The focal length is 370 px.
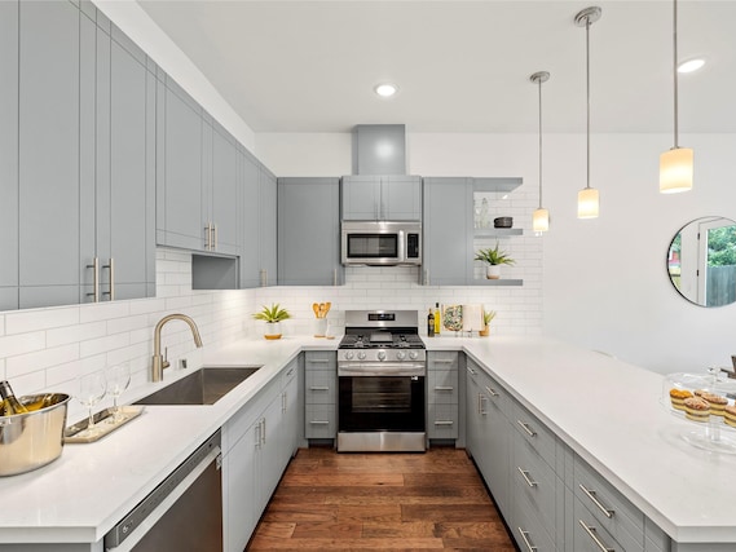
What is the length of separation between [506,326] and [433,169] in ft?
5.56

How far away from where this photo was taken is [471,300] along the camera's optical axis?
365 centimetres

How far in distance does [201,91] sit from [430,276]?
89.9 inches

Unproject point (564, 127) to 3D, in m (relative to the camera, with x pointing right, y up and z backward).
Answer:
(1.83, 1.38, -3.42)

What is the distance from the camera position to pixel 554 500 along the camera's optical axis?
4.99ft

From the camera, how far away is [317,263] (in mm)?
3485

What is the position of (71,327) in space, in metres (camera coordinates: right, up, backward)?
(-1.25, -0.22, -1.63)

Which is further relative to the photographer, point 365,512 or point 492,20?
point 365,512

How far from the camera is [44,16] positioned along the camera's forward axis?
1.10 metres

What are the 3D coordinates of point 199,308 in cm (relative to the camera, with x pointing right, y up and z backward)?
(-119, -23, -270)

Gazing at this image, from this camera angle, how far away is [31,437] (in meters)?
1.12

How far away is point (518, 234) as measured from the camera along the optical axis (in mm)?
3347

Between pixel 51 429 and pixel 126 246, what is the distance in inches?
25.0

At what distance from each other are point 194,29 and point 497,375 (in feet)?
8.57

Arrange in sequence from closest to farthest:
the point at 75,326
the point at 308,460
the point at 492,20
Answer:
1. the point at 75,326
2. the point at 492,20
3. the point at 308,460

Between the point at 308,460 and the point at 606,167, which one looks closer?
the point at 308,460

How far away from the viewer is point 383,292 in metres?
3.70

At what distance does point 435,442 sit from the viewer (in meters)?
3.20

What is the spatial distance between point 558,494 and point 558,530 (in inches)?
5.6

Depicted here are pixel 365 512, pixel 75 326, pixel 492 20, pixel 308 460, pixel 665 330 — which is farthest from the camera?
pixel 665 330

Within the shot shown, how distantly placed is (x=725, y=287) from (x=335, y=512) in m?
4.07

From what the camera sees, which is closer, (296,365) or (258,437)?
(258,437)

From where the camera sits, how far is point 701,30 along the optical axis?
205cm
